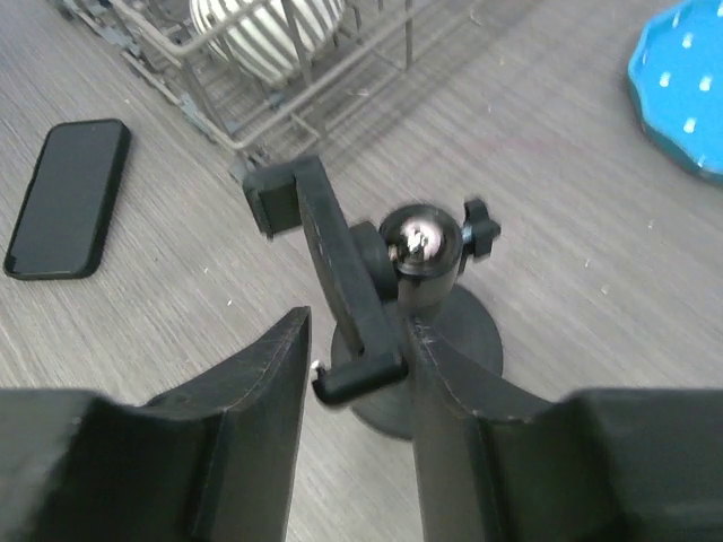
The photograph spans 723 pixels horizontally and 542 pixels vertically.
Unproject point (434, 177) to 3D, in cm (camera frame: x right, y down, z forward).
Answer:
(5.6, -7.3, 34.9)

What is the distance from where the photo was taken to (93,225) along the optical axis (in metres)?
0.351

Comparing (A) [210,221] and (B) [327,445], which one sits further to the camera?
(A) [210,221]

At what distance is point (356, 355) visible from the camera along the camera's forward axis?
4.67 inches

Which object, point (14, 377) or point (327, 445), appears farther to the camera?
point (14, 377)

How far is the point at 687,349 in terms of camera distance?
0.926ft

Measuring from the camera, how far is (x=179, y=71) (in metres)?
0.220

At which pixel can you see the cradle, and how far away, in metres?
(334, 253), 0.121 metres

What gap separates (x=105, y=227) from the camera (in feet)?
1.173

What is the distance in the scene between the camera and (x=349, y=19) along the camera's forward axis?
423 millimetres

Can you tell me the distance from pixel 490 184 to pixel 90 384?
330 mm

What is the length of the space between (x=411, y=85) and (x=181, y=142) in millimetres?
209

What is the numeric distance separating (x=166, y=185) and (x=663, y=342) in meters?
0.391

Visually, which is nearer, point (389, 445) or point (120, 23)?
point (389, 445)

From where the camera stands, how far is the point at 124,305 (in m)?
0.334

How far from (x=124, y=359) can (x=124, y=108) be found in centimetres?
24.0

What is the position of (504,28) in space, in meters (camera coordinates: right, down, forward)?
(0.129, -0.222, 0.402)

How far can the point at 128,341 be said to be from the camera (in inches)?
12.69
